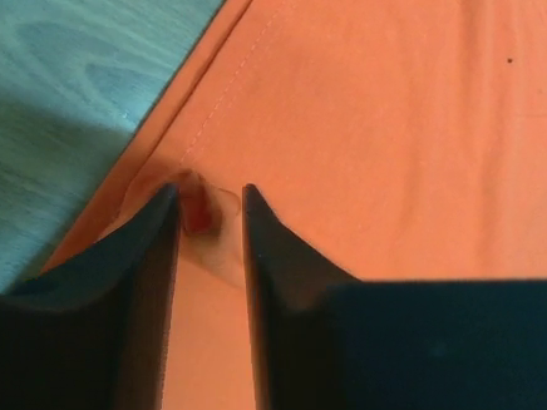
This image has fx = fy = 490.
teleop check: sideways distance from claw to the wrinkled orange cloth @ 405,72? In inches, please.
Right: 3.7 inches.
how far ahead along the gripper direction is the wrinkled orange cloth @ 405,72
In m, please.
Approx. 0.096 metres.
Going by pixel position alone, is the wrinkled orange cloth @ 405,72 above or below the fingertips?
Above.
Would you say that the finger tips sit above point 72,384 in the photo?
Yes.
